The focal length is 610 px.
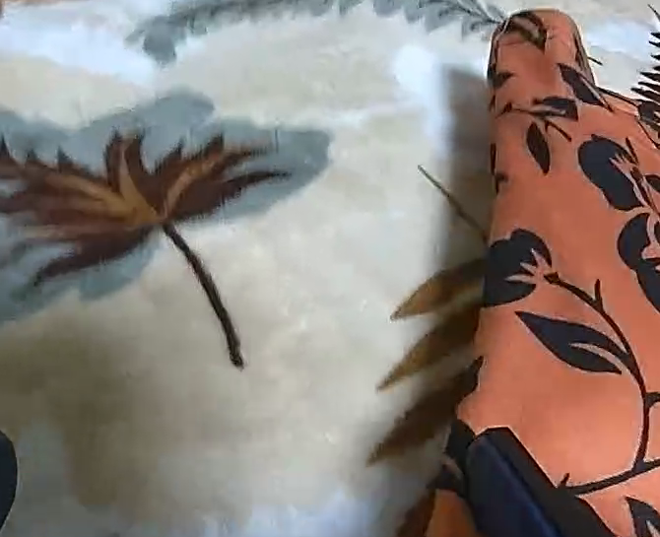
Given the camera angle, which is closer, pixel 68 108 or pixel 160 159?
pixel 160 159

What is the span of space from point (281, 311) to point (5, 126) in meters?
0.127

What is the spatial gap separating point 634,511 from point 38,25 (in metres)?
0.296

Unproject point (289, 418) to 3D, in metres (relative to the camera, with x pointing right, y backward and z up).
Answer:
(-0.010, -0.147, -0.037)

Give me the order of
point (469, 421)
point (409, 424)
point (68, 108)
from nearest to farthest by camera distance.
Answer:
point (469, 421) < point (409, 424) < point (68, 108)

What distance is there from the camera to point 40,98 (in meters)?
0.209

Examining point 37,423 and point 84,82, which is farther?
point 84,82

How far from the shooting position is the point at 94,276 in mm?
152

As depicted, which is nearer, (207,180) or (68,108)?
(207,180)

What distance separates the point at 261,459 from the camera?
14.0 centimetres

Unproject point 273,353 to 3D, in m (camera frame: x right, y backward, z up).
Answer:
(-0.015, -0.156, -0.022)

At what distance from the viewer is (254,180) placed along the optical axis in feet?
0.610

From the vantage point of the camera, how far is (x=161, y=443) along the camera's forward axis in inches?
5.32

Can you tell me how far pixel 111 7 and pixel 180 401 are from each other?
211 mm

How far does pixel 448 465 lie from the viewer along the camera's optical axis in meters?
0.119

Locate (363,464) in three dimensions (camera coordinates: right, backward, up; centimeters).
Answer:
(0.9, -14.4, -4.8)

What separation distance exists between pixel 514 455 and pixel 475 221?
11.4cm

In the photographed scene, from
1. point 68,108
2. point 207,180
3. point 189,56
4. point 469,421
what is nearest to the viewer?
point 469,421

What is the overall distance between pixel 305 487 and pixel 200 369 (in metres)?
0.040

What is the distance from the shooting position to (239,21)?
0.263m

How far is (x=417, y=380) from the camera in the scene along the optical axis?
16.1 centimetres

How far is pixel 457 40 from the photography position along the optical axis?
10.92 inches

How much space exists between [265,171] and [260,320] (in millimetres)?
53
